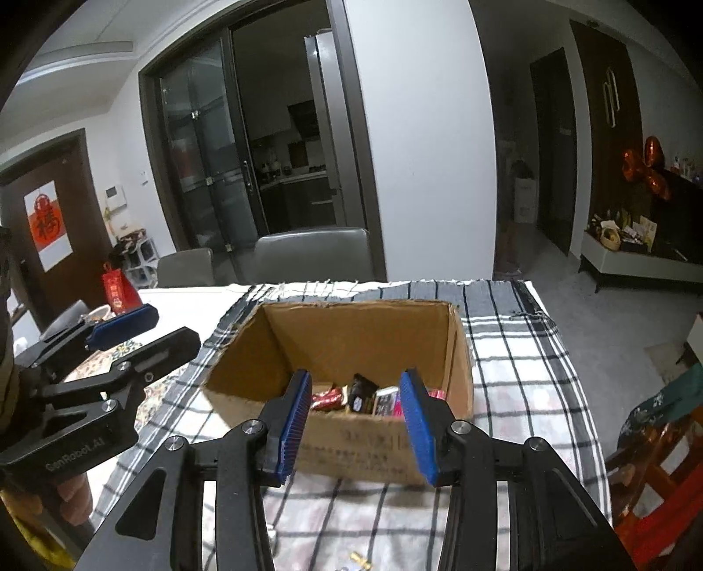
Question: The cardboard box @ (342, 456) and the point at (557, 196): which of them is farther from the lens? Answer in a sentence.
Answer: Between the cardboard box @ (342, 456) and the point at (557, 196), the one lying at greater depth is the point at (557, 196).

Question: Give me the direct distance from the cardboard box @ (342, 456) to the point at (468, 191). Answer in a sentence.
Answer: The cardboard box @ (342, 456) and the point at (468, 191) sit about 126.4 centimetres from each other.

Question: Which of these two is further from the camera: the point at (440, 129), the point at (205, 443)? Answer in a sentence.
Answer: In terms of distance to the camera, between the point at (440, 129) and the point at (205, 443) the larger belongs to the point at (440, 129).

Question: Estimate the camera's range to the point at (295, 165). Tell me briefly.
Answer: The point at (295, 165) sits 347.1 centimetres from the camera.

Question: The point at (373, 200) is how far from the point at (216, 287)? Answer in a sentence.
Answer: Between the point at (216, 287) and the point at (373, 200), the distance is 86.1 centimetres.

